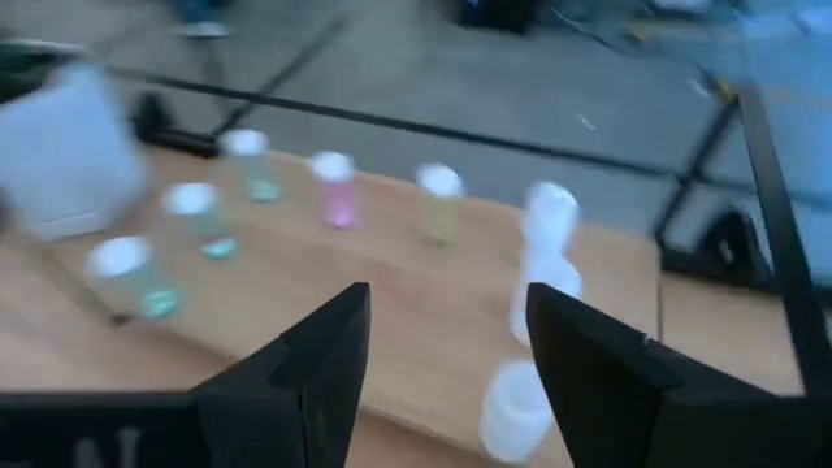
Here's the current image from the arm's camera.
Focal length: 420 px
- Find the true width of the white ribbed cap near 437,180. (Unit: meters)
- About 0.03 m.
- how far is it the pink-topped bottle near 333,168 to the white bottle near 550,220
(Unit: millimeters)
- About 156 mm.
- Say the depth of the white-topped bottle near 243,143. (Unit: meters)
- About 0.33 m.
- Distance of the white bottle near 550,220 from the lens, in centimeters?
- About 27 cm.
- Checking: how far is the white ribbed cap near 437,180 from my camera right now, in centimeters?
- About 29 cm.
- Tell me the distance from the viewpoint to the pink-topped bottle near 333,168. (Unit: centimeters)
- About 31 cm.
